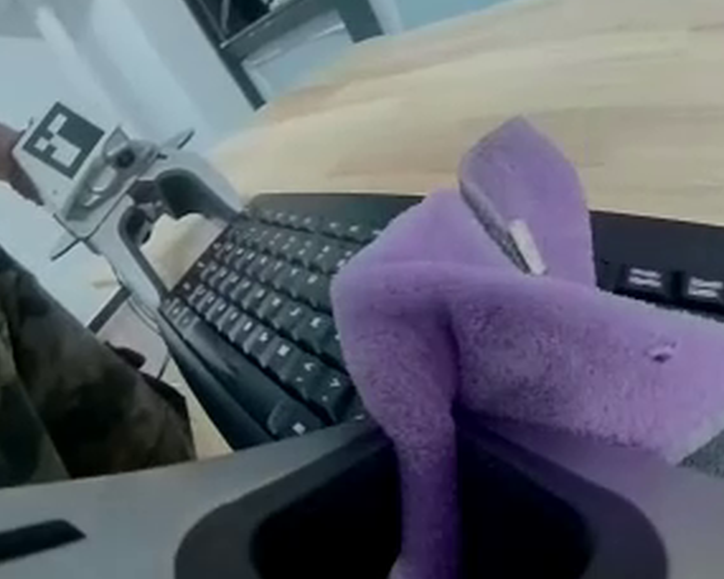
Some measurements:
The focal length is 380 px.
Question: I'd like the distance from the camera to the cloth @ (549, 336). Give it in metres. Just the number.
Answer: 0.092

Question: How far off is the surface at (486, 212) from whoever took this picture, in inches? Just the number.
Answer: 4.4

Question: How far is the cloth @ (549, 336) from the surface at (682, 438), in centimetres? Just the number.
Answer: 4.4

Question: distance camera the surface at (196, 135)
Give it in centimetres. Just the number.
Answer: 175.1

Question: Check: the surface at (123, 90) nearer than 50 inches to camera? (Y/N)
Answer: N.

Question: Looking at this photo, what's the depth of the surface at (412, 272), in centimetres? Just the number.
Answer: 10.5

